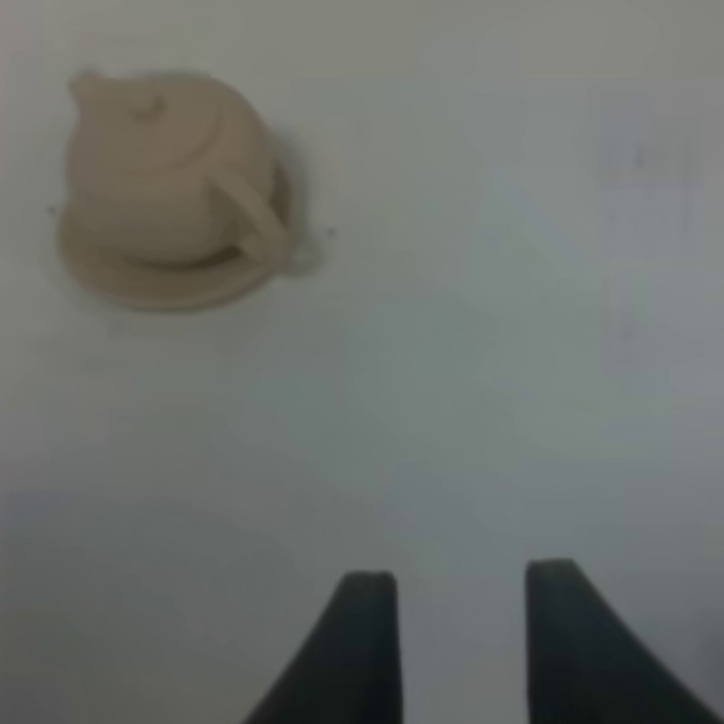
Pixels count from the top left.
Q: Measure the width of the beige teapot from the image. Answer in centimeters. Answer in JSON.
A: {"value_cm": 8.4}
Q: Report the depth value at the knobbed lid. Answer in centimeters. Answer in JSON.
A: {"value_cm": 40.2}
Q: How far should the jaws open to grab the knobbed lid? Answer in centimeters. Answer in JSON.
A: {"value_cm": 5.6}
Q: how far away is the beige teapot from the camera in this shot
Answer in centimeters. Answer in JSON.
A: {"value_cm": 40.9}
